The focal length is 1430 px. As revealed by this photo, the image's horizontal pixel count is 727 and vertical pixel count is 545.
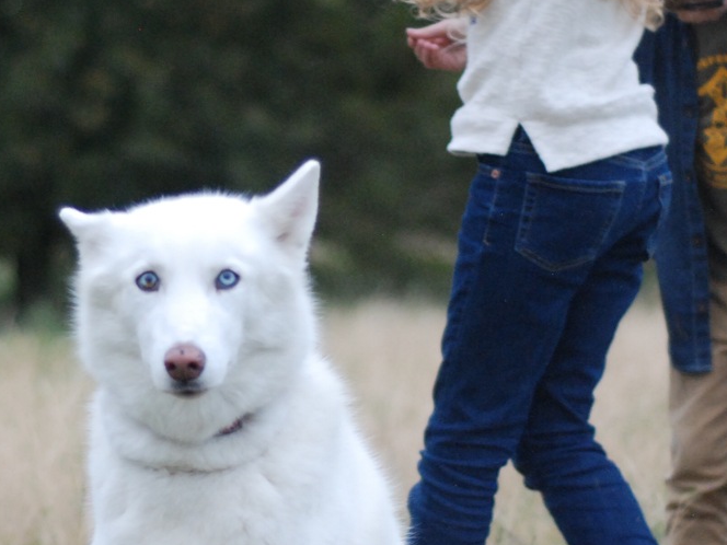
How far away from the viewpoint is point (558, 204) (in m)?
2.96

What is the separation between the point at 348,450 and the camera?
2794 mm

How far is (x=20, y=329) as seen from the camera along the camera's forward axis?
1026 centimetres

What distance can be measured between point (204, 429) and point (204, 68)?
11742 millimetres

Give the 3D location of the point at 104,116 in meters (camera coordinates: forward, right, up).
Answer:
(13.21, -2.42, 1.46)

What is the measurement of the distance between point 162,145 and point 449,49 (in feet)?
33.5

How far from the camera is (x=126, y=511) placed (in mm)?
2564

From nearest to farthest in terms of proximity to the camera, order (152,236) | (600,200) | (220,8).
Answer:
(152,236), (600,200), (220,8)

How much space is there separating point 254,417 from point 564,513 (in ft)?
3.28

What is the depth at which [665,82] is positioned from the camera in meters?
4.02

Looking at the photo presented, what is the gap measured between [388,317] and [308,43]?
20.2ft

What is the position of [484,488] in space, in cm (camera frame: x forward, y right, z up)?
(316, 26, -47)

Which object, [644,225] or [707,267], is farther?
[707,267]

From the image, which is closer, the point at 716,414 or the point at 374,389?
the point at 716,414

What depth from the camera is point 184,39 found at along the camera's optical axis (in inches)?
555

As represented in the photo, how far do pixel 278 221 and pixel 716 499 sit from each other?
2.03 meters

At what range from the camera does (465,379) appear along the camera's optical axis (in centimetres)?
309

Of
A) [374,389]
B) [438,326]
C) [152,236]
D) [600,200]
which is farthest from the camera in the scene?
[438,326]

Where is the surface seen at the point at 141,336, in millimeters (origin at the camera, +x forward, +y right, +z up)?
(2491, -390, -113)

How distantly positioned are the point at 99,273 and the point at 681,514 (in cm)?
222

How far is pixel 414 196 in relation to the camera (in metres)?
16.7

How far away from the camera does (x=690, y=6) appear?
3.87m

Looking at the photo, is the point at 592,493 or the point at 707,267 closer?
the point at 592,493
